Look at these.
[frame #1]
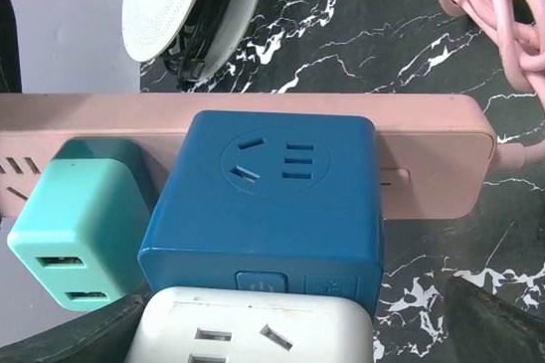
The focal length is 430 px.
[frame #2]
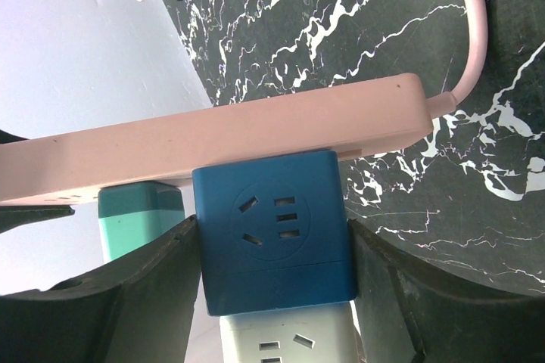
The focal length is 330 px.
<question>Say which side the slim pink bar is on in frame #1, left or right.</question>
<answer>left</answer>
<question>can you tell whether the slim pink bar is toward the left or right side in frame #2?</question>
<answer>right</answer>
